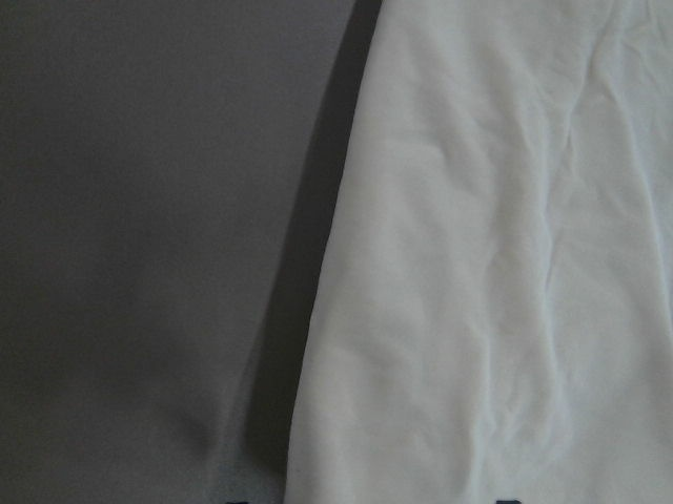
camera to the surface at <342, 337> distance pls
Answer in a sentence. The picture puts the surface at <342, 337> at a depth of 6.4in.
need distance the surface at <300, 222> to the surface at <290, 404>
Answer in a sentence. The surface at <300, 222> and the surface at <290, 404> are 2.5in apart.
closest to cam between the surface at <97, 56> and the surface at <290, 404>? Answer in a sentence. Between the surface at <97, 56> and the surface at <290, 404>, the one that comes first in depth is the surface at <97, 56>.
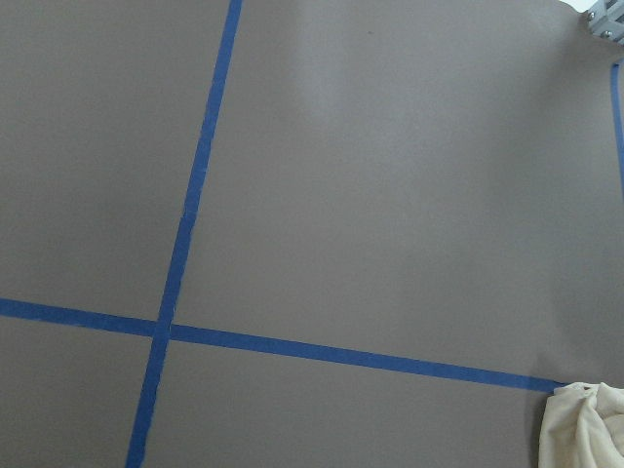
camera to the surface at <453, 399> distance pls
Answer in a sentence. The picture puts the surface at <453, 399> at a depth of 12.9in.
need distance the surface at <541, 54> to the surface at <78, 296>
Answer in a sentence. The surface at <541, 54> and the surface at <78, 296> are 18.6in apart.
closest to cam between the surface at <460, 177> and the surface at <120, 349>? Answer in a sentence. Between the surface at <460, 177> and the surface at <120, 349>, the one that comes first in depth is the surface at <120, 349>.
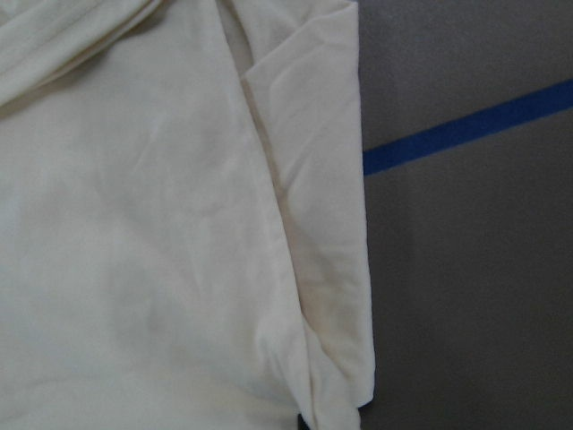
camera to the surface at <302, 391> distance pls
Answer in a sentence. The picture puts the surface at <302, 391> at a depth of 6.4in.
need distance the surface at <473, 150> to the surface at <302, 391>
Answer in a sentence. The surface at <473, 150> and the surface at <302, 391> are 4.5in apart.
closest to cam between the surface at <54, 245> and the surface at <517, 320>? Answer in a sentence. Between the surface at <54, 245> and the surface at <517, 320>, the one that comes first in depth is the surface at <517, 320>.
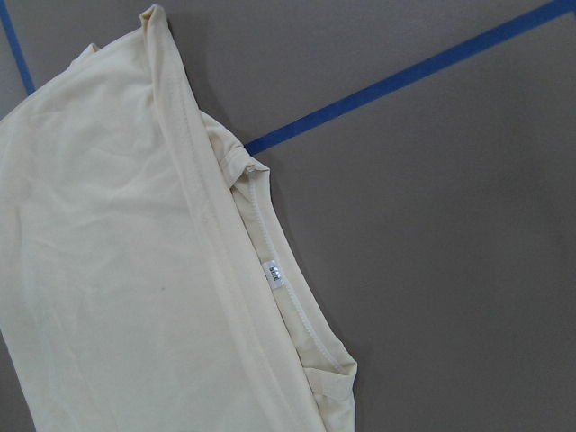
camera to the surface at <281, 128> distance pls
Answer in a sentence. The picture puts the surface at <281, 128> at a depth of 11.6in.
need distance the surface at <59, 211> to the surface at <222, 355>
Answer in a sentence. The surface at <59, 211> and the surface at <222, 355> are 7.5in apart.
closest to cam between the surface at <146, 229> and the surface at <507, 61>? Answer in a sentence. Between the surface at <146, 229> and the surface at <507, 61>, the one that comes first in depth is the surface at <507, 61>.
